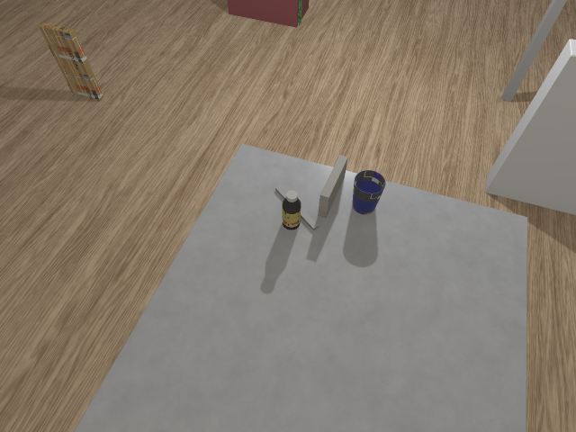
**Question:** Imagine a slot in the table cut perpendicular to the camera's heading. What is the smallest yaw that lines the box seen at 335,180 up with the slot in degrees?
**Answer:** Around 67 deg.

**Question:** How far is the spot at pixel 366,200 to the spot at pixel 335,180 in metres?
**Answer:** Around 0.102 meters.

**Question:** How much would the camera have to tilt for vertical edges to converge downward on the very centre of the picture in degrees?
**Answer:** Around 36 deg.

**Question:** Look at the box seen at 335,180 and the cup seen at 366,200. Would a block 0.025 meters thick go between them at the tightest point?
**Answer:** Yep.

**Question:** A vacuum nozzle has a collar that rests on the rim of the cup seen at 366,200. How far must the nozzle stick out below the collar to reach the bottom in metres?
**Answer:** Around 0.103 meters.

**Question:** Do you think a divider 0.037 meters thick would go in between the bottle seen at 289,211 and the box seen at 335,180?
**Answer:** Yep.

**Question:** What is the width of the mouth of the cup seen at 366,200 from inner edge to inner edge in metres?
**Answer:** Around 0.082 meters.

